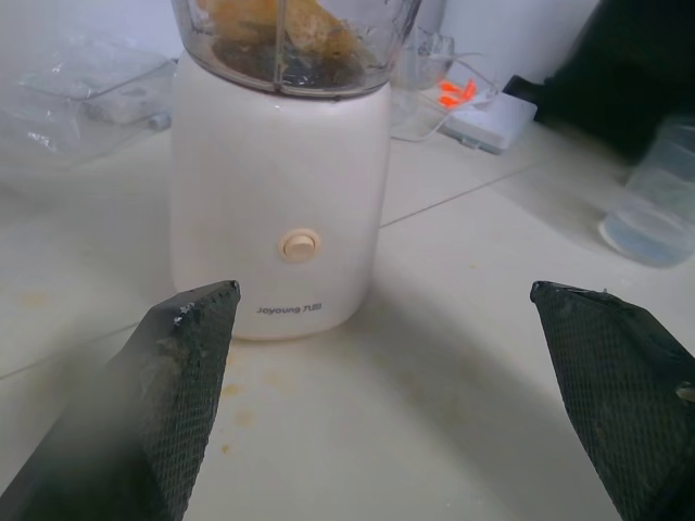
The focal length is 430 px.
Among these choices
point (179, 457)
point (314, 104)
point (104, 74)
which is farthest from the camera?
point (104, 74)

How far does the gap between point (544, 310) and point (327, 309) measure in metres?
0.182

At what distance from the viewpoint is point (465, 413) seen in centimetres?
23.8

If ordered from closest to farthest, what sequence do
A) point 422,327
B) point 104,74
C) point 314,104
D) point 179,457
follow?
point 179,457 < point 314,104 < point 422,327 < point 104,74

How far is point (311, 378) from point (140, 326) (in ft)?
0.569

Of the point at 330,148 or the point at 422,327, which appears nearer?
the point at 330,148

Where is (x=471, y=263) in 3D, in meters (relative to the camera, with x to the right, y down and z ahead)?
(0.105, 0.000, 0.359)

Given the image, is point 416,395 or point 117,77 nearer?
point 416,395

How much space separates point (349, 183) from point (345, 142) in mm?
24

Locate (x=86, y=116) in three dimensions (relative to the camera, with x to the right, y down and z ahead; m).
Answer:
(-0.242, -0.137, 0.394)

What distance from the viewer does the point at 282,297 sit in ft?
0.820

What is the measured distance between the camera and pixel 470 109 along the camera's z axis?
596mm

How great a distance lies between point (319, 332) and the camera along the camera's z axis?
264 mm

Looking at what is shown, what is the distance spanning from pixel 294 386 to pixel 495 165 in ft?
1.364

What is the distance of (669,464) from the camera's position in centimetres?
5.9

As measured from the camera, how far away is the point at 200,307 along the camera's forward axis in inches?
3.03

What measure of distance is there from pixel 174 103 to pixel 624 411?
24.1 centimetres

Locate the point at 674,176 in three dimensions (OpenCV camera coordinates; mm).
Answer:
(284, -75, 364)

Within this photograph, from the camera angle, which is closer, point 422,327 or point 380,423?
point 380,423

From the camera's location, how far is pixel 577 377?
0.083 metres

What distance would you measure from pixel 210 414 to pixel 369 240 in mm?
200

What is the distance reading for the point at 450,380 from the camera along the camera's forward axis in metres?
0.256

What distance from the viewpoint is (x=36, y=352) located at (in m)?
0.219
